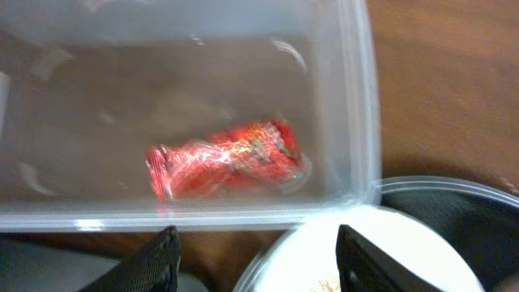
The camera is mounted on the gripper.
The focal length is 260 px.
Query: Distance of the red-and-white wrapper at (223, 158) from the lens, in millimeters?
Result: around 237 mm
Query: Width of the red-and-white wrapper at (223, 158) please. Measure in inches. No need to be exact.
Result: around 2 in
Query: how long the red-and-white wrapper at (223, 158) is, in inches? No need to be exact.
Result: around 5 in
